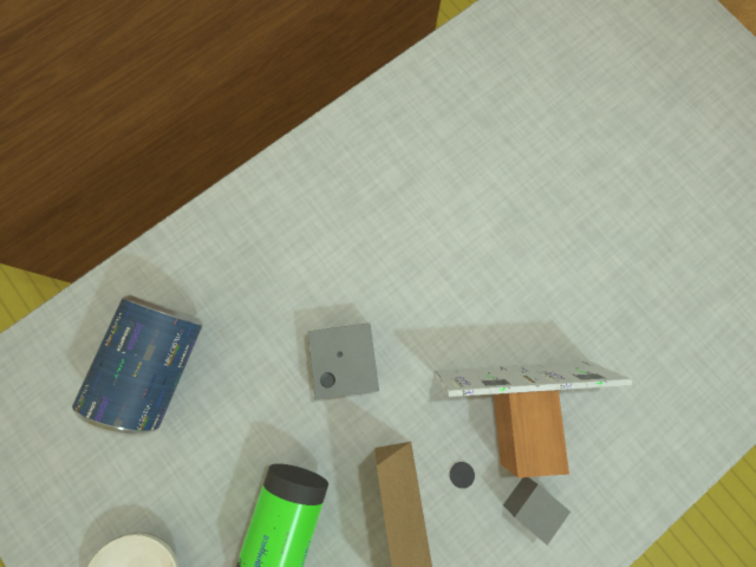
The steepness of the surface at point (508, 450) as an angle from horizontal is 90°.
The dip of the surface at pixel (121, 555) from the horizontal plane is 31°.
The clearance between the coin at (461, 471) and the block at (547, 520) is 1.4 inches.
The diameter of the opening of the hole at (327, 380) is 0.6 inches.
